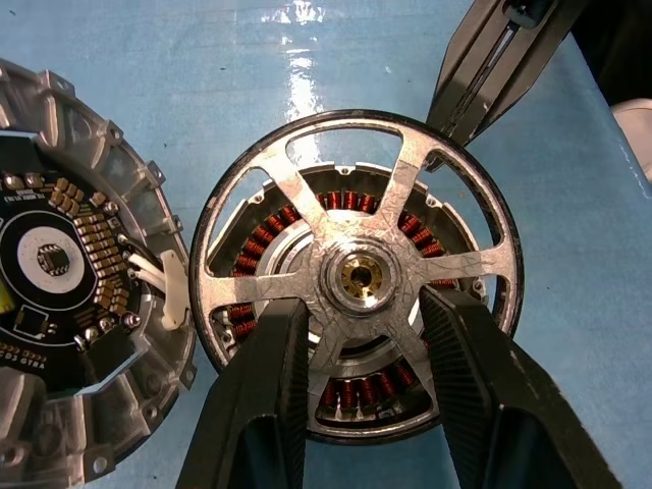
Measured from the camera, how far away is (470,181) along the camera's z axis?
0.115 m

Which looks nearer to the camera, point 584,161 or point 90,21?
point 584,161

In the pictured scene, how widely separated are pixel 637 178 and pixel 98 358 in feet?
0.752

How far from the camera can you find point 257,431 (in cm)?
6.5

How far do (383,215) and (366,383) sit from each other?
0.046 m

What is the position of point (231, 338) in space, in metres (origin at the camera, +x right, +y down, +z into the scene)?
(-0.028, 0.025, 0.117)

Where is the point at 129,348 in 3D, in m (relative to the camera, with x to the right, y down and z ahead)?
(-0.052, 0.024, 0.103)

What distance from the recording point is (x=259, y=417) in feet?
0.211

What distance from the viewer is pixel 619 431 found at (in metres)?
0.143

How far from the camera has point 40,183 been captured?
0.094 metres

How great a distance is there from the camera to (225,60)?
22.6 cm

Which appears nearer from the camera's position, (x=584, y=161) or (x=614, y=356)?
(x=614, y=356)

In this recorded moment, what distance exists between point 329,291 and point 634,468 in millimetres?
127

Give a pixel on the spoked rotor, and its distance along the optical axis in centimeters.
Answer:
(358, 209), 14.5 centimeters

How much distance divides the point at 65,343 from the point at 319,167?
0.092 metres

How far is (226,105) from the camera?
21.0cm

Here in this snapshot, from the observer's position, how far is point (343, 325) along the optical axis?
0.343ft

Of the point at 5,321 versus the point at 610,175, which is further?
the point at 610,175
